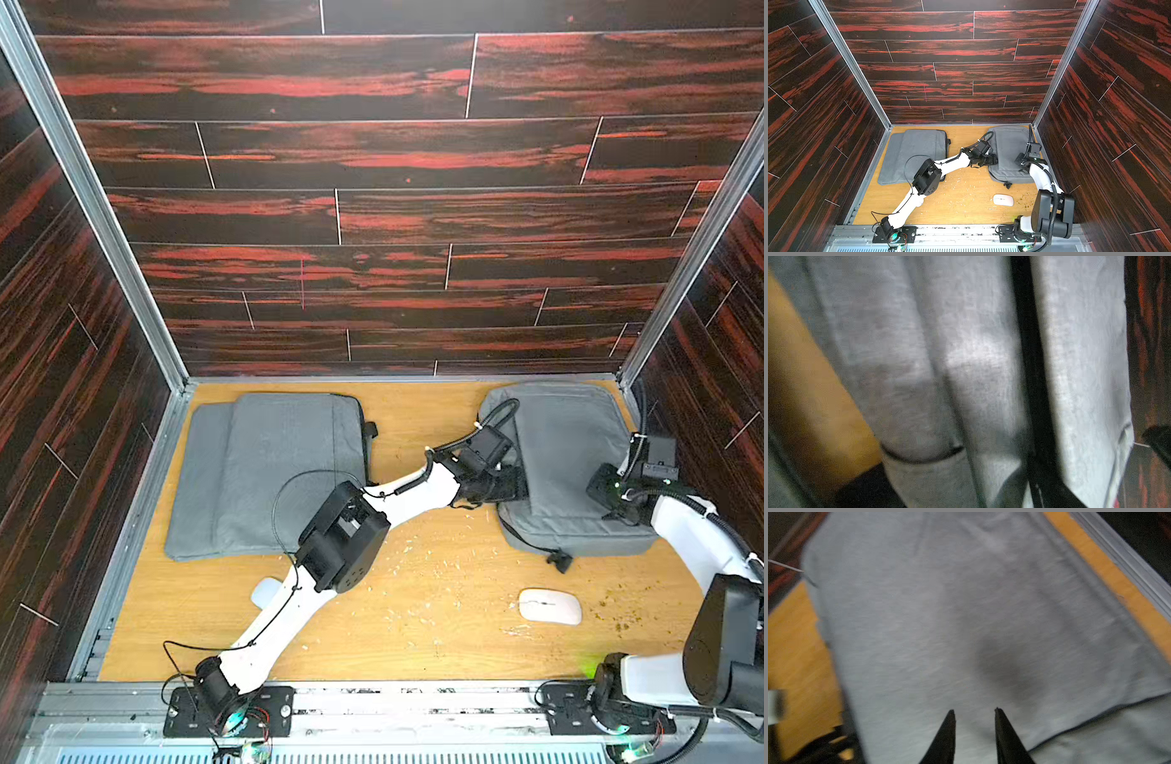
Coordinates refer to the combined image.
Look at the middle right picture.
1. Depth of the point at (955, 326) from the viewer?
about 6.3 cm
2. Kindly provide the distance between the point at (1026, 461) and the point at (955, 326).
about 8.9 cm
3. distance from camera to the point at (1063, 319)?
about 7.1 cm
4. What's the 3D distance the point at (1007, 389) to the point at (1114, 381)?
about 13.6 cm
5. When you look at this photo, can you tell me which of the two, the point at (896, 496) or the point at (1026, 461), is positioned farther away from the camera that took it?
the point at (1026, 461)
6. Length of the straight line joining the point at (1063, 319) and the point at (993, 289)?
about 3.8 cm
7. am i right that the point at (1114, 381) is further from camera than the point at (993, 289)
(Y/N)
Y
